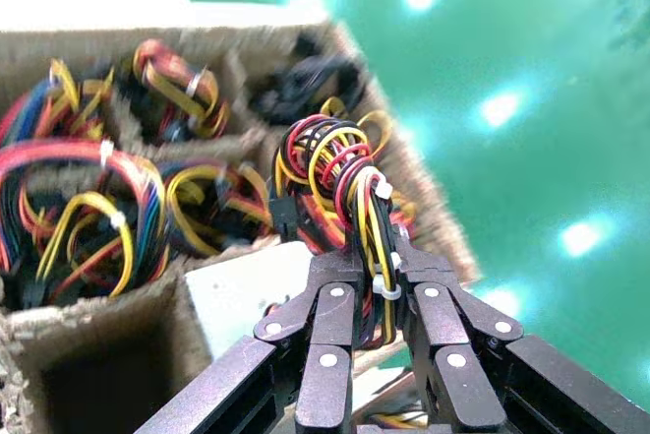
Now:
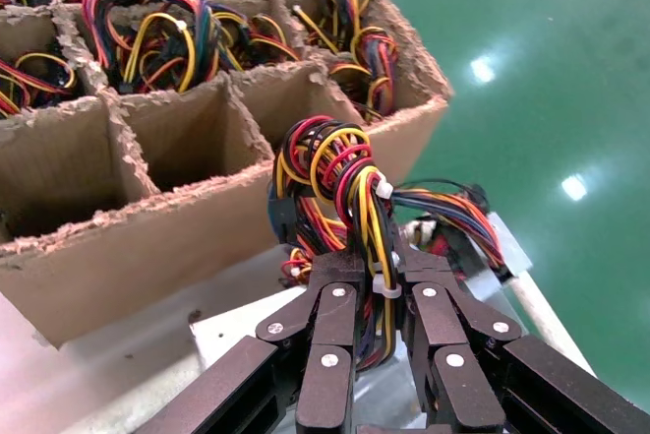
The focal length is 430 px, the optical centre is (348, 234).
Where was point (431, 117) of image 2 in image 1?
hidden
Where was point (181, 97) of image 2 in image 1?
[110, 307]
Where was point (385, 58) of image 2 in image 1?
hidden
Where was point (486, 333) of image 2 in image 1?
on the gripper
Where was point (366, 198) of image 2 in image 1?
moved
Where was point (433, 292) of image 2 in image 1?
on the gripper
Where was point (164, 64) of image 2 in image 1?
[98, 250]
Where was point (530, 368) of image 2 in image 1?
on the gripper
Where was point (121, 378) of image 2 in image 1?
out of view
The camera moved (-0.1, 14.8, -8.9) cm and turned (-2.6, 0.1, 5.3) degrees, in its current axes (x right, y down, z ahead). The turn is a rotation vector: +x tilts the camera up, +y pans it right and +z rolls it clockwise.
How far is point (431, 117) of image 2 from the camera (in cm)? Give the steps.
Same point in image 1: hidden, so can't triangulate
Estimated depth ≈ 41.2 cm
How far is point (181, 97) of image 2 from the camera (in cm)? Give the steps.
Same point in image 1: (110, 307)
Lens distortion: small
Corrected for the turn = (110, 307) rotated by (2.6, -0.1, -5.3) degrees = (118, 309)
Parallax in y = 309 − 97 = 212 px
Pixels from centre = 309 − 234 = 75 px
Depth = (focal length × move down − pixels from centre × move ahead) ÷ parallax = (430 × 14.8 − 75 × (-8.9)) ÷ 212 = (6364 − (-667.5)) ÷ 212 = 7031.5 ÷ 212 = 33.2 cm
